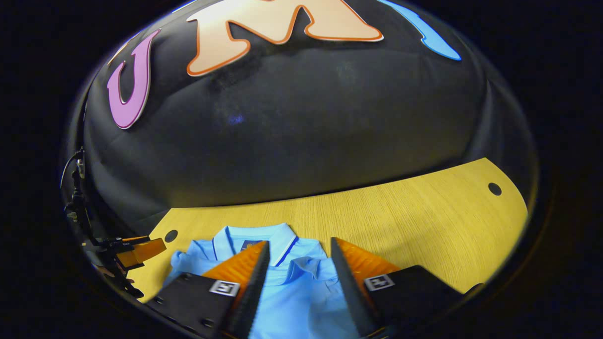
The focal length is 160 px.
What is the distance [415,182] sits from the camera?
285 millimetres

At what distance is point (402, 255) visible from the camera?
0.158m

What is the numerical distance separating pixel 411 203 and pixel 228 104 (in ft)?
1.268

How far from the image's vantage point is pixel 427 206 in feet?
0.716

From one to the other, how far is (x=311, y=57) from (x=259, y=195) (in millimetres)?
332

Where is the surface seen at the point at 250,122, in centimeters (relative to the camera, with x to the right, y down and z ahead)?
(-8.7, -9.3, 25.5)

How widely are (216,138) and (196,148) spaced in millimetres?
60

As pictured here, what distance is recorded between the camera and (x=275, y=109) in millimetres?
245

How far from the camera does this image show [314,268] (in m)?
0.172

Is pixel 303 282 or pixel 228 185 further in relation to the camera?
pixel 228 185

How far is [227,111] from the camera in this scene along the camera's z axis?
0.789 feet

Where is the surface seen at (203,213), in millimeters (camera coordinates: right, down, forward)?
(-276, 140, 370)

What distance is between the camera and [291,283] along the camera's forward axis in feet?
0.561

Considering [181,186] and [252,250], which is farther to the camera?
[181,186]

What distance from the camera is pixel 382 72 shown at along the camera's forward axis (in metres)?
0.205

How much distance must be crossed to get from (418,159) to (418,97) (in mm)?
157

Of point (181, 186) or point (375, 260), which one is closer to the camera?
point (375, 260)
